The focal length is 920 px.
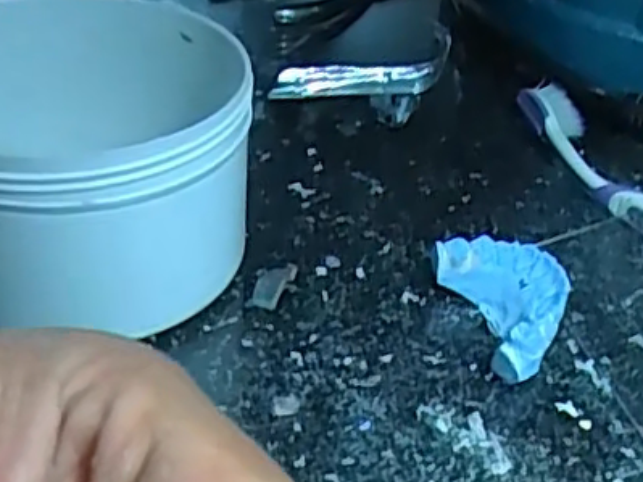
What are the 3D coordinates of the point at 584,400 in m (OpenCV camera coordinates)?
(0.070, 0.043, 0.242)

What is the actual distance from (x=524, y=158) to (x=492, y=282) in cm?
8.6

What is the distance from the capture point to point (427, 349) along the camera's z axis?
256mm

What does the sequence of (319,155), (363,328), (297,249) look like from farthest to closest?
(319,155) → (297,249) → (363,328)

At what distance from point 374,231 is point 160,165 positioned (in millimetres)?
100

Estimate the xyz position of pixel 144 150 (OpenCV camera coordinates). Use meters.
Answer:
(-0.040, -0.020, 0.211)

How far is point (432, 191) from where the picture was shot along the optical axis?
323 millimetres

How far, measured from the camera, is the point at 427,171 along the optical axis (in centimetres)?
33.1

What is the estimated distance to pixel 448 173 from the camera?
1.101 ft

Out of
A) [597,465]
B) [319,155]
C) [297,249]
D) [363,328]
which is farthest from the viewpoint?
[319,155]

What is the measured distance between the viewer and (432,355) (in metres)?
0.254

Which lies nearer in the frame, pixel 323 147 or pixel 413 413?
pixel 413 413

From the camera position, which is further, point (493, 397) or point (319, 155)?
point (319, 155)

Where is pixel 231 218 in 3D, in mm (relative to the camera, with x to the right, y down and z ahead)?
(-24, -6, 253)

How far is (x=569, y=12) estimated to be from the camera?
0.369 metres

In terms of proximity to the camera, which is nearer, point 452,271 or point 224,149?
point 224,149

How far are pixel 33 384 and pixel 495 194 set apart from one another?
22.9cm

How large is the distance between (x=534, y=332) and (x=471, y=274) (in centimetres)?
3.2

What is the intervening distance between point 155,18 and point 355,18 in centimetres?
18.2

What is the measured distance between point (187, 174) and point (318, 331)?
61 mm

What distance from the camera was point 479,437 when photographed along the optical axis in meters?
0.229

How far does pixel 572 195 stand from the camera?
1.050 feet

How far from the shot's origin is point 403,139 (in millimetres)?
349
